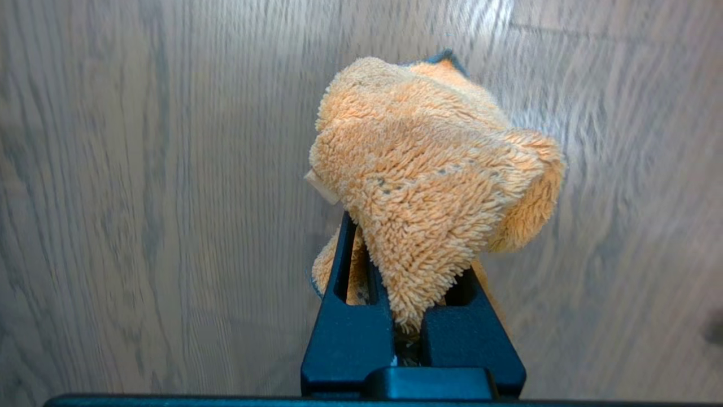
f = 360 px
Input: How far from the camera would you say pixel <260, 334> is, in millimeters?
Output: 358 millimeters
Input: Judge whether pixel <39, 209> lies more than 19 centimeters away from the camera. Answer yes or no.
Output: yes
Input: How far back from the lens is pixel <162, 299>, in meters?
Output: 0.366 meters
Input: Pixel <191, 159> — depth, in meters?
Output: 0.327 meters
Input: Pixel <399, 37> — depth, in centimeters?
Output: 27.5 centimeters
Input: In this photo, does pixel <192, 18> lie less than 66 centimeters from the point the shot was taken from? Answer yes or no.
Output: yes
